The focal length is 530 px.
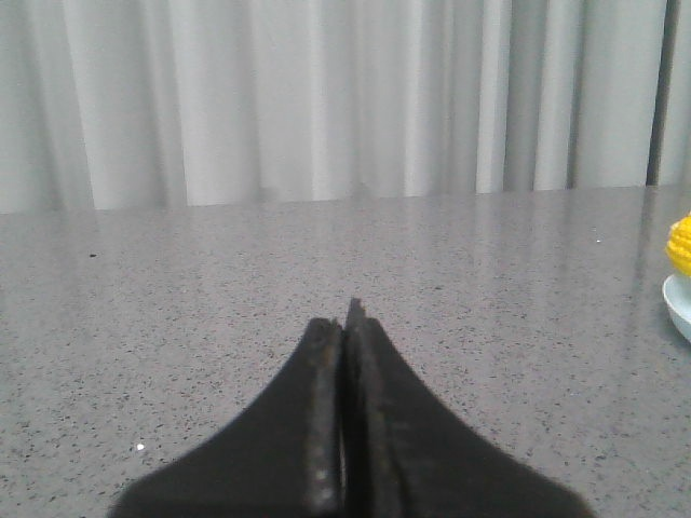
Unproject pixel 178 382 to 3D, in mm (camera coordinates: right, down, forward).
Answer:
(-99, 88, 316)

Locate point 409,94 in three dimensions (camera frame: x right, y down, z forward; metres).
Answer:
(0.088, -0.194, 0.733)

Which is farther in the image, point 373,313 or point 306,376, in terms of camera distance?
point 373,313

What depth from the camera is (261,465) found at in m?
0.063

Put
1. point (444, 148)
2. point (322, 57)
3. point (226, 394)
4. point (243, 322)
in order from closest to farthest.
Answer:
1. point (226, 394)
2. point (243, 322)
3. point (322, 57)
4. point (444, 148)

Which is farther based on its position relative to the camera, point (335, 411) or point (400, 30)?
point (400, 30)

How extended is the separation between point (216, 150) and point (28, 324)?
1.254 ft

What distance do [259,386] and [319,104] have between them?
492mm

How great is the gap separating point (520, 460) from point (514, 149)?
0.604 meters

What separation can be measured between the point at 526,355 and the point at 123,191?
2.017ft

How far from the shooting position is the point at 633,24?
0.728 metres

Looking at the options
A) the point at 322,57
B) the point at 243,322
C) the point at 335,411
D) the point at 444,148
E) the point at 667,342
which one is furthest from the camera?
the point at 444,148

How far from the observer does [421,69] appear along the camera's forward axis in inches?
28.27

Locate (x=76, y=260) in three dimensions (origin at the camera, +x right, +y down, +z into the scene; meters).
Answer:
(-0.277, 0.026, 0.546)

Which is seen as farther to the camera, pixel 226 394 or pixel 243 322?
pixel 243 322

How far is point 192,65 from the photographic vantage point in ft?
2.285

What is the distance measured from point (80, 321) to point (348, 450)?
0.370m

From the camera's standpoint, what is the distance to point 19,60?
2.280 ft

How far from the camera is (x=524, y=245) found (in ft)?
1.735

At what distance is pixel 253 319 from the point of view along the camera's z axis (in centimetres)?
39.1

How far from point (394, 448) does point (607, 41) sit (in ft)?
2.666

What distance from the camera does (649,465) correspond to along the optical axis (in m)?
0.233

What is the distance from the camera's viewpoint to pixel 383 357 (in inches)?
3.88
